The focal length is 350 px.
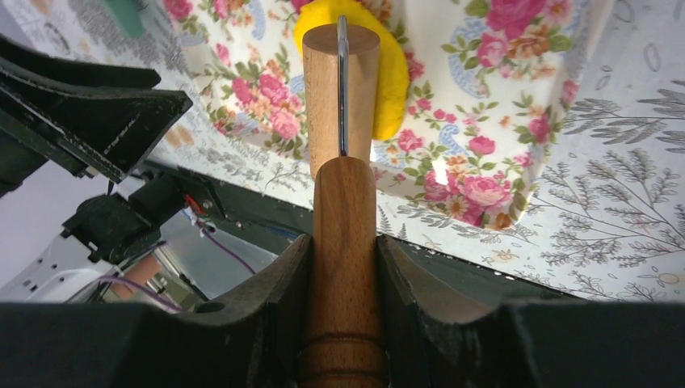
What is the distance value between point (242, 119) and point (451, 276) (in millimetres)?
250

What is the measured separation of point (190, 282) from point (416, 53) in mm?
979

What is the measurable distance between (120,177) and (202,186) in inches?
9.12

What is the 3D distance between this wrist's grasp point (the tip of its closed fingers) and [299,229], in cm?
28.7

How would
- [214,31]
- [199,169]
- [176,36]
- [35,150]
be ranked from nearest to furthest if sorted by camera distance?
1. [35,150]
2. [214,31]
3. [176,36]
4. [199,169]

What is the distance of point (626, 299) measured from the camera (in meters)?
0.24

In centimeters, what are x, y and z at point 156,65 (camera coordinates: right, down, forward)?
(-20.3, -14.2, 37.2)

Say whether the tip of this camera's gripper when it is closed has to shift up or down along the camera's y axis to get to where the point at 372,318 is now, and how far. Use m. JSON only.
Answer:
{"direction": "down", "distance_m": 0.019}

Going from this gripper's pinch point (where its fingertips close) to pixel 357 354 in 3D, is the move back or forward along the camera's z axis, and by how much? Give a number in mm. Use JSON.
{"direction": "back", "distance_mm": 52}

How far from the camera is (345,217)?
134 mm

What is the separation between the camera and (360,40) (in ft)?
0.58

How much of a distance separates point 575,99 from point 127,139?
0.29 m

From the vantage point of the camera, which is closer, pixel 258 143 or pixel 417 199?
pixel 417 199

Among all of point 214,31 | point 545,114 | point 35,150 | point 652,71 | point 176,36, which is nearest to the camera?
point 652,71

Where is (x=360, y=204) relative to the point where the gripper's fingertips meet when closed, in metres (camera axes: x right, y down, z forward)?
(0.007, -0.016, -0.007)

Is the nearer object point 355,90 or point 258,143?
point 355,90

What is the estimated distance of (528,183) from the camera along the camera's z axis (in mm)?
209

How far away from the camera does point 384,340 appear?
8.9cm

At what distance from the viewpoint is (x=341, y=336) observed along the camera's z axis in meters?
0.10

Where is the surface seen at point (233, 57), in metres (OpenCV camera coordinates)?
(-0.095, -0.118, 0.293)

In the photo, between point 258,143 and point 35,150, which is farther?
point 258,143

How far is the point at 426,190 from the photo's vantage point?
0.874ft

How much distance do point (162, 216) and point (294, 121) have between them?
322mm

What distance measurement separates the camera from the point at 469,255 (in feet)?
0.97

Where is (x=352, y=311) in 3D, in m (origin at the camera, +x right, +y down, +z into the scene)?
(0.002, 0.035, 0.106)

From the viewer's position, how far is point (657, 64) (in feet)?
0.50

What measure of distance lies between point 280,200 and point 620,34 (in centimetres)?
33.2
